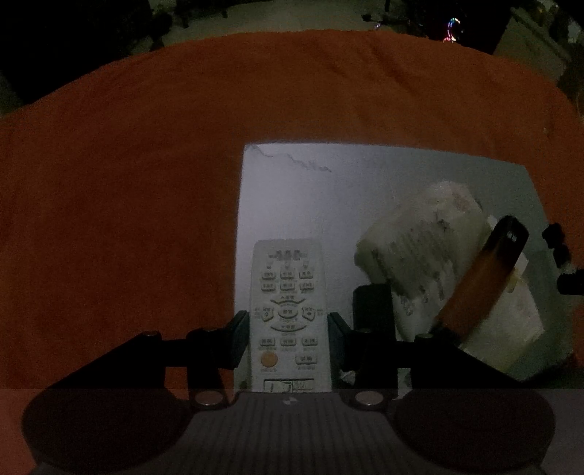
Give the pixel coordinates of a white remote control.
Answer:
[288, 292]

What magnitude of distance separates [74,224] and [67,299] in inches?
3.69

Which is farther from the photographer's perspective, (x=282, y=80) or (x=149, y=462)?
(x=282, y=80)

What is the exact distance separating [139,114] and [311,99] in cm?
24.4

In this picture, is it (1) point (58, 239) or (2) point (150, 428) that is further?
(1) point (58, 239)

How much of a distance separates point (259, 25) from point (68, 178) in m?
2.20

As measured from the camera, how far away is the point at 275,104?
0.29 meters

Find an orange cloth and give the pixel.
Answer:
(146, 183)

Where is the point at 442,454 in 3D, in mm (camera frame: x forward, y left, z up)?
(37, -31, -40)

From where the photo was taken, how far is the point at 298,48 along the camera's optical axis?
13.46 inches

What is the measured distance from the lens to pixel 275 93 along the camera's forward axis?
297mm

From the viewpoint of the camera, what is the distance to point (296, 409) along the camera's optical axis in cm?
6.0

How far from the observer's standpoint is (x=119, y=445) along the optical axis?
1.50 inches

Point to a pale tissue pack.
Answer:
(420,234)

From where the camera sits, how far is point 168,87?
32.6cm

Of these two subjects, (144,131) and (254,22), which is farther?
(254,22)

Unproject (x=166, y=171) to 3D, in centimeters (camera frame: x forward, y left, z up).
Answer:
(26.7, 13.5, 9.0)

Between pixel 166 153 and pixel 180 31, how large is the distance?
2.52 meters

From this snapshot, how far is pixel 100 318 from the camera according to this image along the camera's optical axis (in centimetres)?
21.9

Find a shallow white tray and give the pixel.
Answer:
(329,190)

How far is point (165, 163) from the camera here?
0.27 meters

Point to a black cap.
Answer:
(511, 233)
